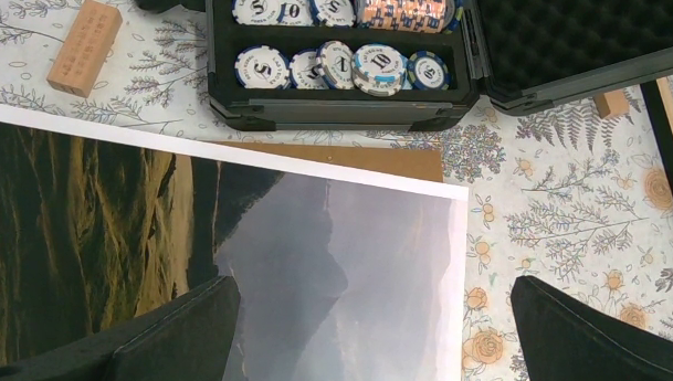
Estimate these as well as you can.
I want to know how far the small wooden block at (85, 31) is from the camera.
38.6 centimetres
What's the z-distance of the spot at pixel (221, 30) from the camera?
36.3 centimetres
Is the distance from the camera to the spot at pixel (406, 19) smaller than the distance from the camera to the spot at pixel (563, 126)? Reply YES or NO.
YES
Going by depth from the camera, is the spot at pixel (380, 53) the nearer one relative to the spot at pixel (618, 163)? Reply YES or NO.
YES
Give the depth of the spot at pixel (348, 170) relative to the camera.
39.3 centimetres
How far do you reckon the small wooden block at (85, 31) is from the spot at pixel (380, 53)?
22.4 centimetres
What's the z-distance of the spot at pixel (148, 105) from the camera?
38.9 centimetres
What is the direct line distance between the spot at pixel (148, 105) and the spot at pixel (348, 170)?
16.3 centimetres
